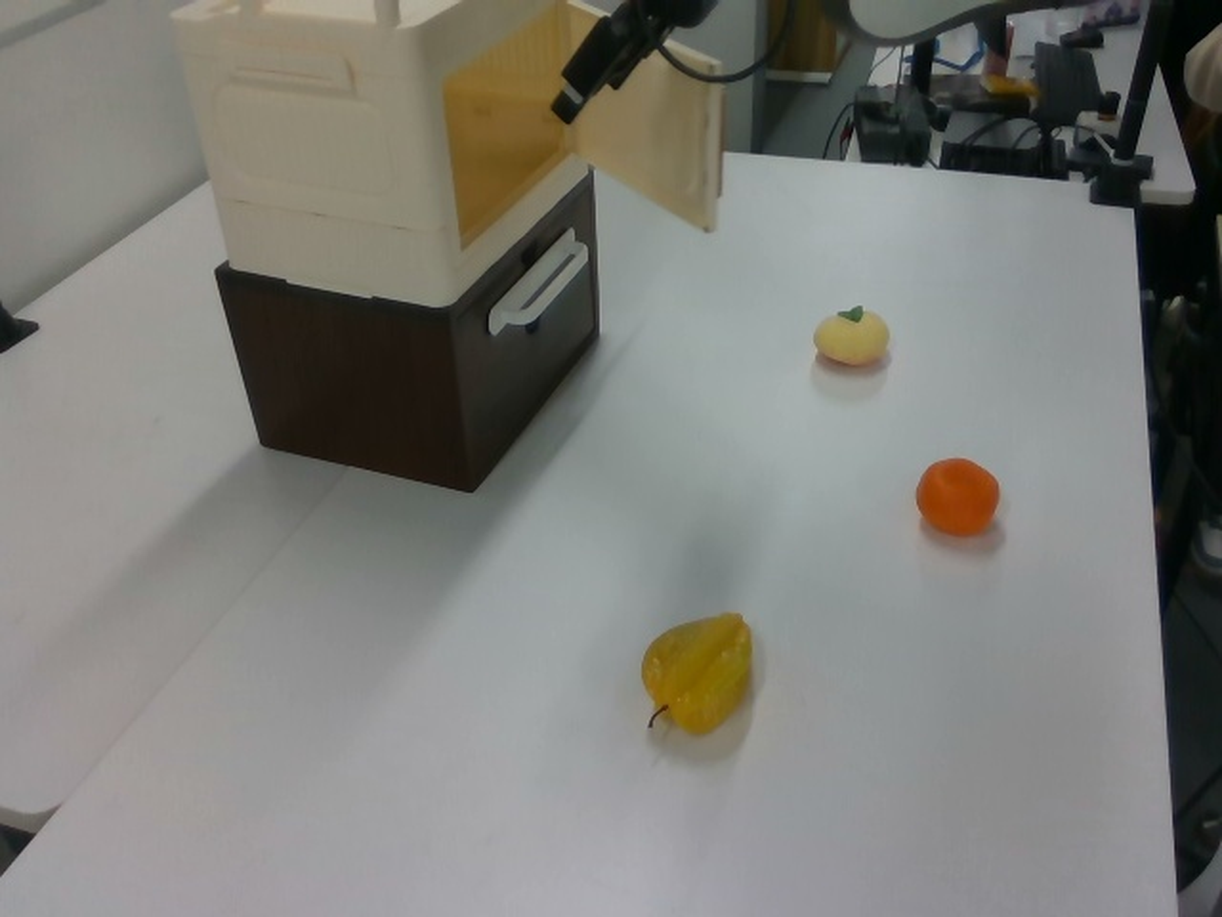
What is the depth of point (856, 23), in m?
0.765
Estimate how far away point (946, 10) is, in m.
0.752
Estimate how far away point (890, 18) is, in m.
0.752
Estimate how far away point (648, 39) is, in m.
0.903
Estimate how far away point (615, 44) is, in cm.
86.5
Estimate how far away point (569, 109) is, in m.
0.934
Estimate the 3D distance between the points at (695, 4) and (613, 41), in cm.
6.7
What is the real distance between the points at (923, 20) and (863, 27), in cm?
3.8
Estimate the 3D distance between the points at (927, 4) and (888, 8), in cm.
2.4
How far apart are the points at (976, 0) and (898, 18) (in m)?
0.051
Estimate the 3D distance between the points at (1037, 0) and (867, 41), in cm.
10.9
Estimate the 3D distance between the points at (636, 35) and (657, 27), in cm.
4.5
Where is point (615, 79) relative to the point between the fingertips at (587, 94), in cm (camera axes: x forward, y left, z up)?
2.4, -2.4, 2.1
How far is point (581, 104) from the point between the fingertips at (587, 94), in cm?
5.2
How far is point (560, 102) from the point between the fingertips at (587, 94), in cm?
5.5
